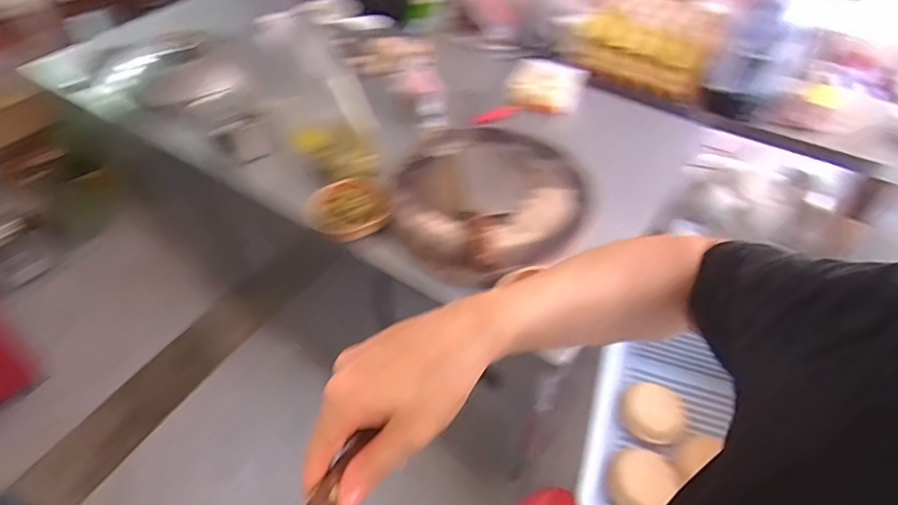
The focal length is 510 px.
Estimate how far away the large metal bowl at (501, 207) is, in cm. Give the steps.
Opposite edges: (392, 207), (589, 207)
Actual span: about 33.2 cm
Span in the image = 589 - 392 = 197 px
Depth = focal length * actual span / span in the image = 510 * 33.2 / 197 = 85.9 cm
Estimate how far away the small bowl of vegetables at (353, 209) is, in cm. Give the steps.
Opposite edges: (307, 209), (389, 209)
Actual span: about 13.4 cm
Span in the image = 389 - 307 = 82 px
Depth = focal length * actual span / span in the image = 510 * 13.4 / 82 = 83.3 cm
